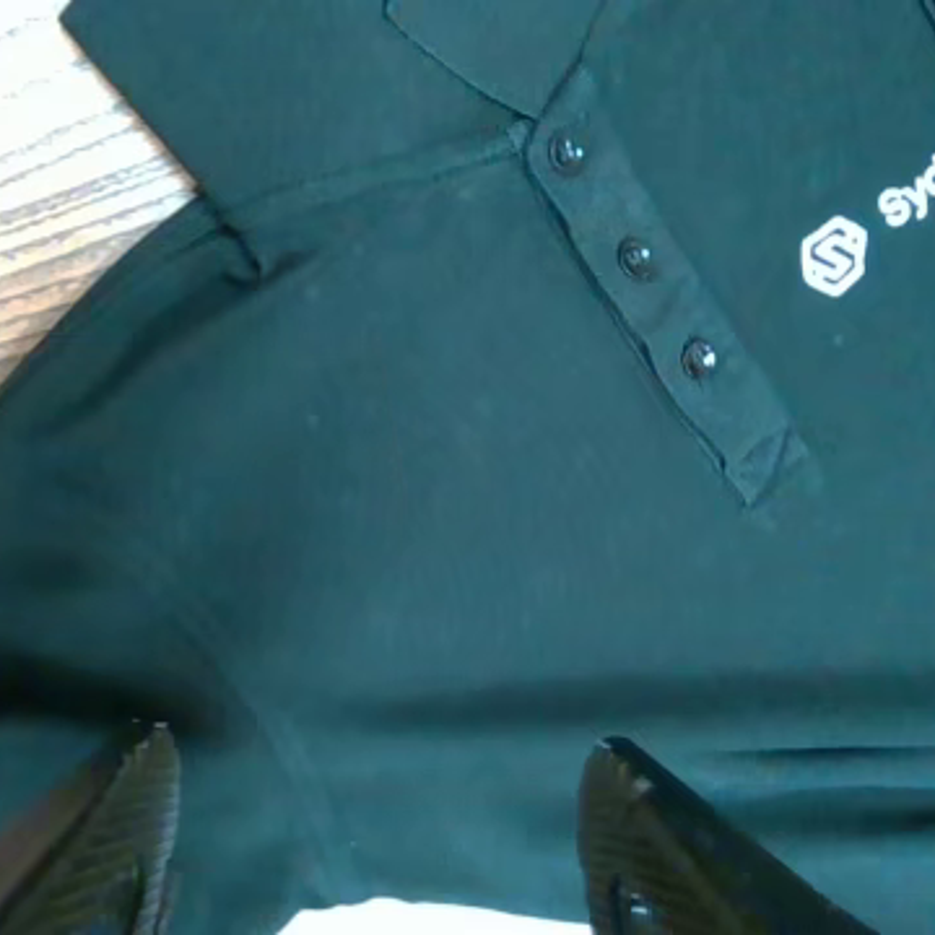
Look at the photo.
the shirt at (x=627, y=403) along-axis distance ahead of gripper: 18.3cm.
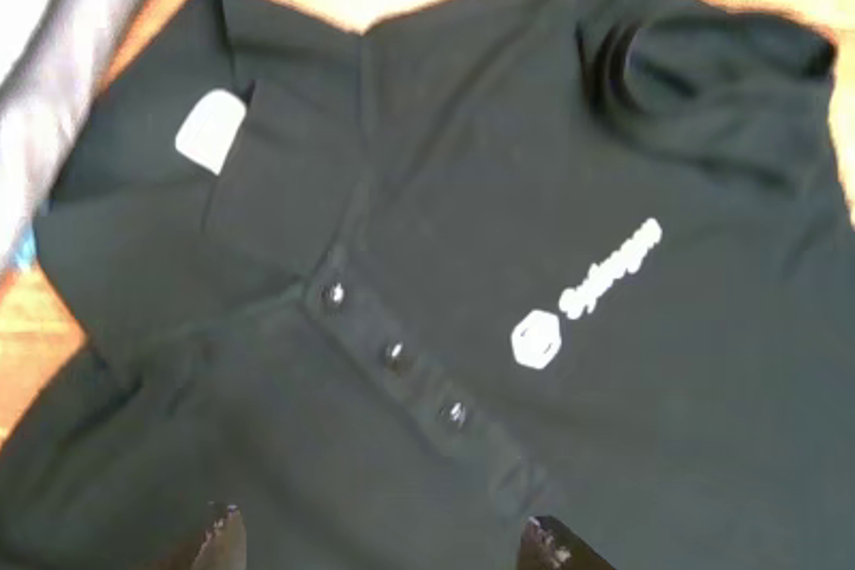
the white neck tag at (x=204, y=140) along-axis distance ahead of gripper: 22.9cm.
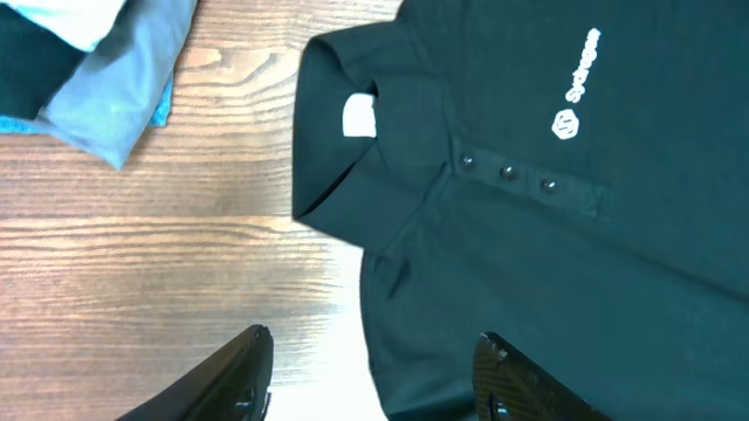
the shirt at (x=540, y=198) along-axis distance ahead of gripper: 19.8cm.
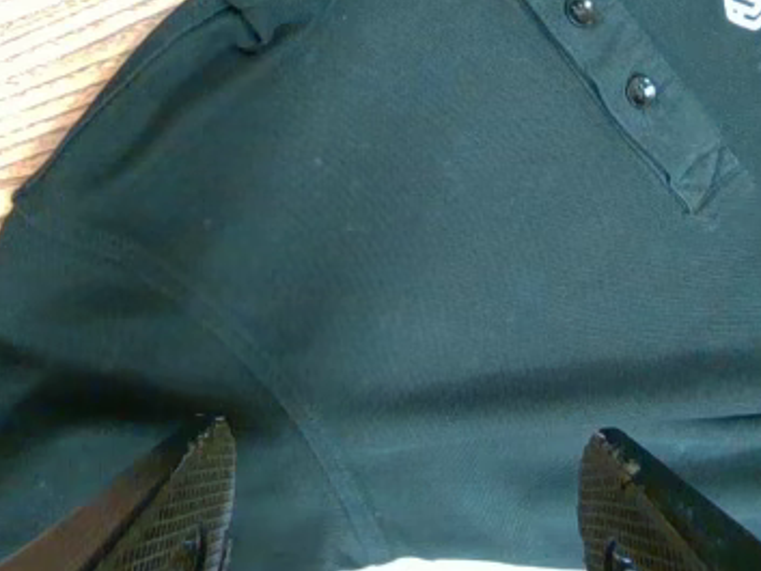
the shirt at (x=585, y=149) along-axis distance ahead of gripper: 18.0cm.
